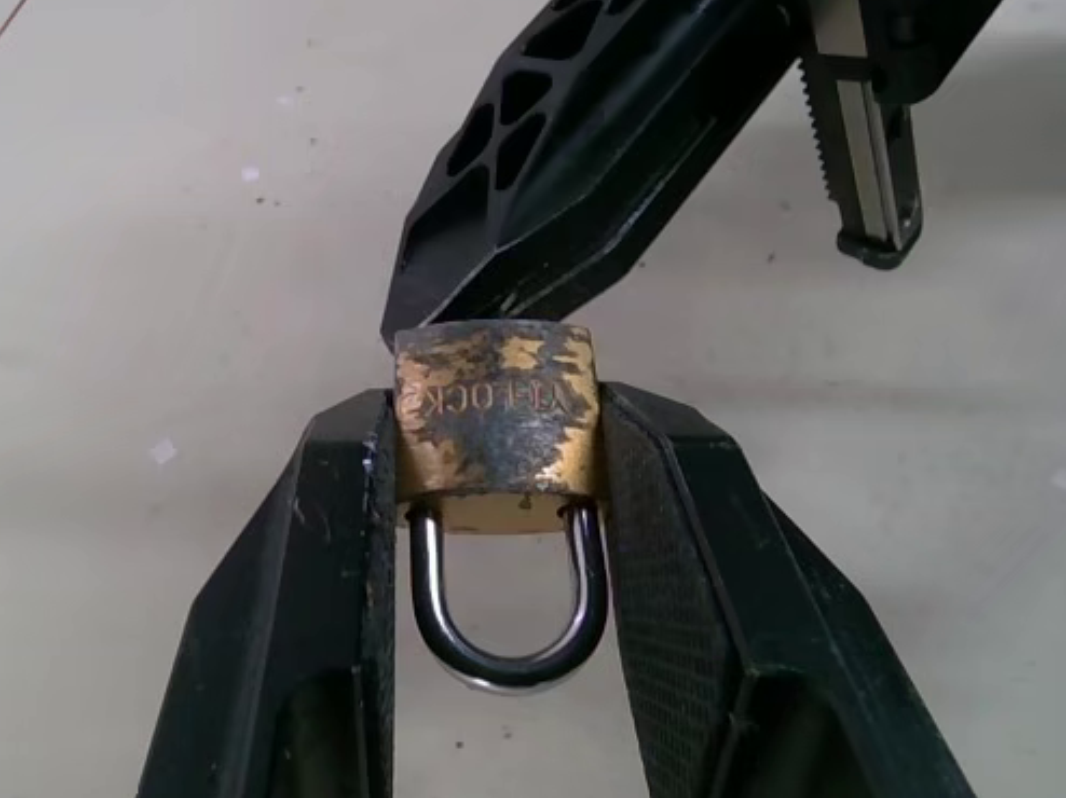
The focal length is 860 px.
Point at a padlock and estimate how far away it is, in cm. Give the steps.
Pixel: (497, 408)
Edge pixels: (492, 323), (509, 691)
Span in pixels = sqrt((509 - 492)^2 + (691 - 323)^2) = 368 px
Actual span ≈ 3.8 cm
Depth = focal length * actual span / span in pixels = 860 * 3.8 / 368 = 8.9 cm
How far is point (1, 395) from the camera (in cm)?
18.7
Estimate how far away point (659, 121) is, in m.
0.105
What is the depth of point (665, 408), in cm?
8.7
